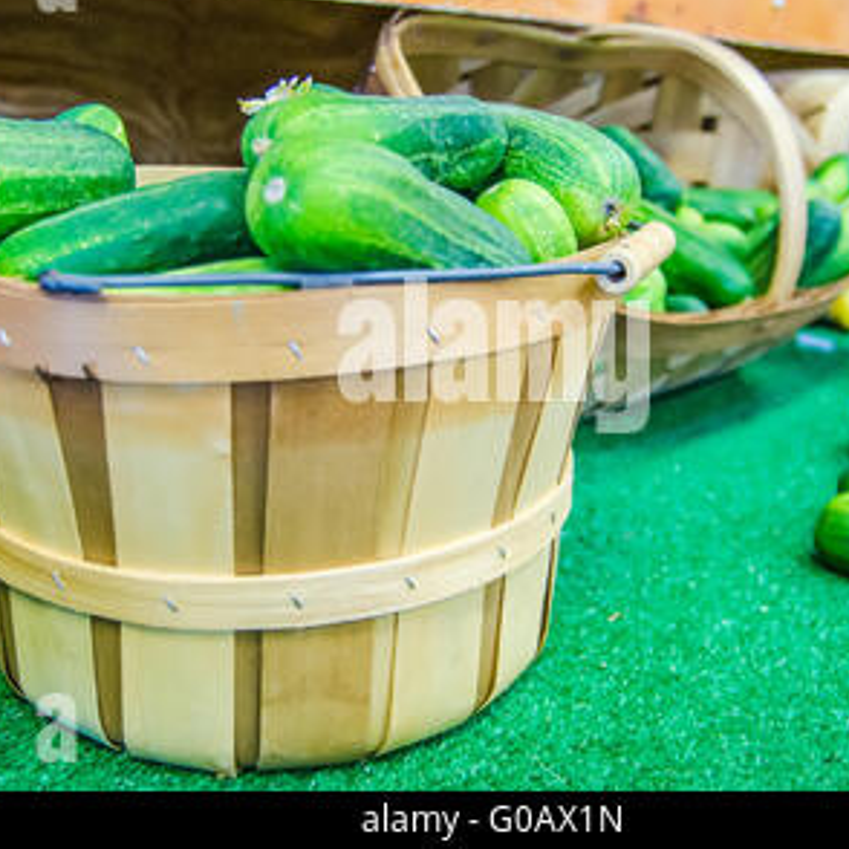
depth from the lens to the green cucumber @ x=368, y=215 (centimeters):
74.1
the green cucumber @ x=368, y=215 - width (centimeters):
6.6
